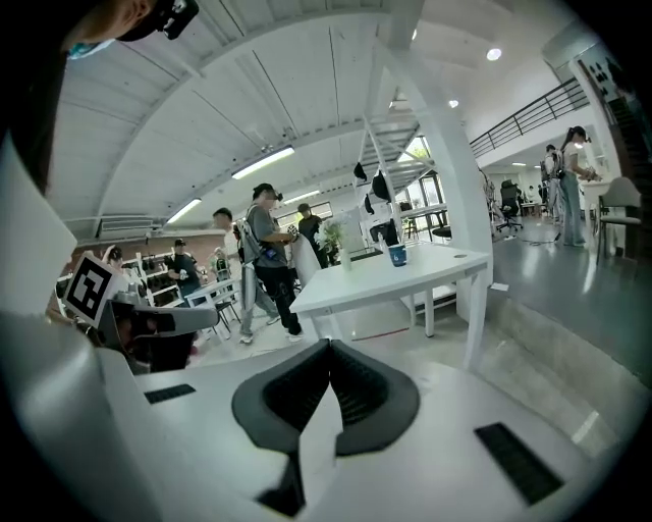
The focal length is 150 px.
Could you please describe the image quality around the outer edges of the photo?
Dark, with strong fisheye distortion
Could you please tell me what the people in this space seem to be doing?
Standing and working around tables
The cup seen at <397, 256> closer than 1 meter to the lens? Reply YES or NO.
YES.
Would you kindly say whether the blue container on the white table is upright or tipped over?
The blue container is standing upright.
